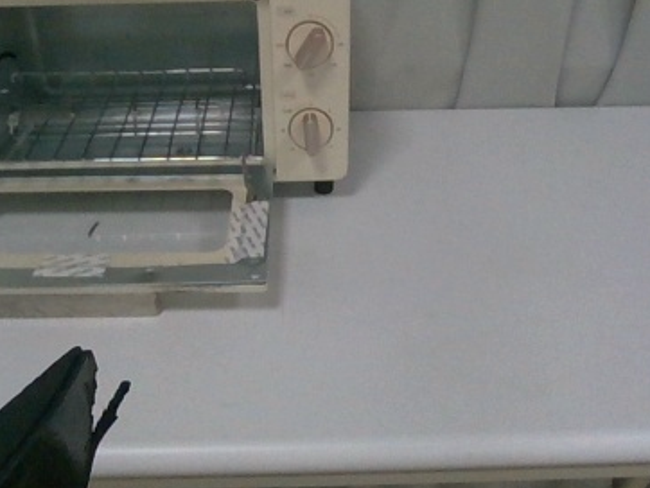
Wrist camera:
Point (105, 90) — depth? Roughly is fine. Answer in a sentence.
The distance from the camera to point (105, 90) comes out to 72cm.
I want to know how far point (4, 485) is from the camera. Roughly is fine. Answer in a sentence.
Point (4, 485) has a depth from the camera of 8cm.
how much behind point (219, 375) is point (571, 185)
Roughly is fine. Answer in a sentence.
In this image, point (571, 185) is behind point (219, 375) by roughly 24cm.
